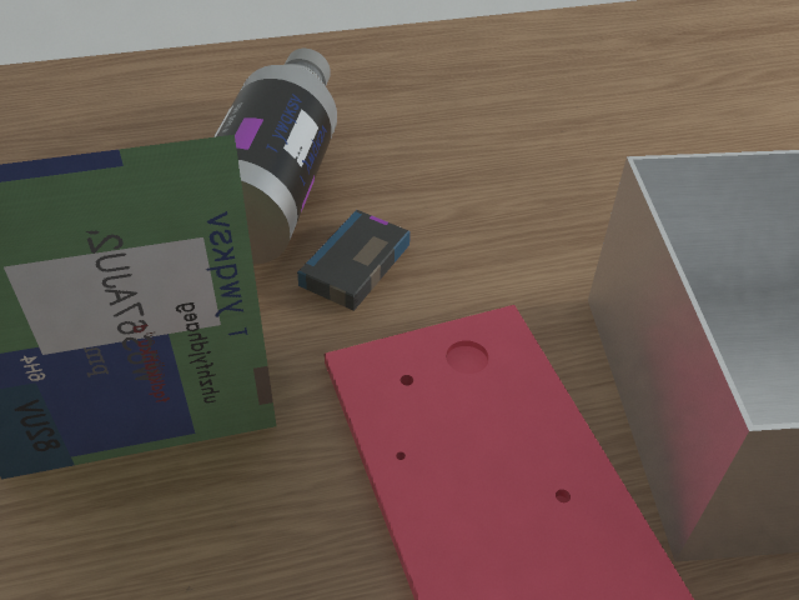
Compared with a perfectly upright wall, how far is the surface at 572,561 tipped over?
about 90°
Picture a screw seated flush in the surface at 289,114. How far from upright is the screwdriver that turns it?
about 27°
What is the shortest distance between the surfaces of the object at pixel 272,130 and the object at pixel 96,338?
about 56 millimeters
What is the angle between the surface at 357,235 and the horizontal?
about 0°
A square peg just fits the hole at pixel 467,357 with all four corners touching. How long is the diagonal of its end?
about 22 millimeters
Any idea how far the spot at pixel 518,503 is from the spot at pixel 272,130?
about 237 millimeters
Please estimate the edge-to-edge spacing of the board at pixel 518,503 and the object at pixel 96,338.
about 29 millimeters
